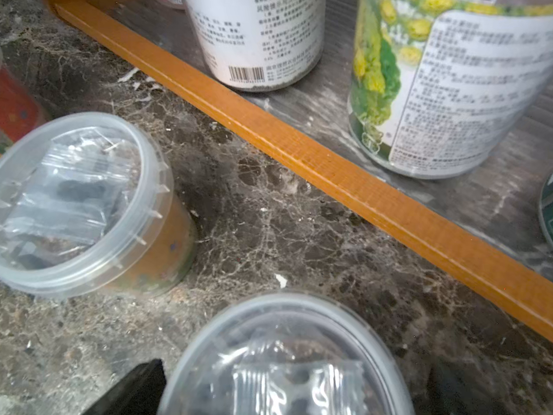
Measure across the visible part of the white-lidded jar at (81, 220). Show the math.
Physical span: about 6.8 cm
Opposite edges: (77, 113), (85, 292)
Apparent span = sqrt((85 - 77)^2 + (292 - 113)^2) = 179 px
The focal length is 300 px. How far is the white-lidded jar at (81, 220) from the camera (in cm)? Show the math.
Distance = focal length * physical span / apparent span = 300 * 6.8 / 179 = 11.4 cm
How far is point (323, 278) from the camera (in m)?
0.15
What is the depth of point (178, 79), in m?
0.19
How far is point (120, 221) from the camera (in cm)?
10.1
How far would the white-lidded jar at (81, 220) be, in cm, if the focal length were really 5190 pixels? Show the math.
Distance = focal length * physical span / apparent span = 5190 * 6.8 / 179 = 197.2 cm
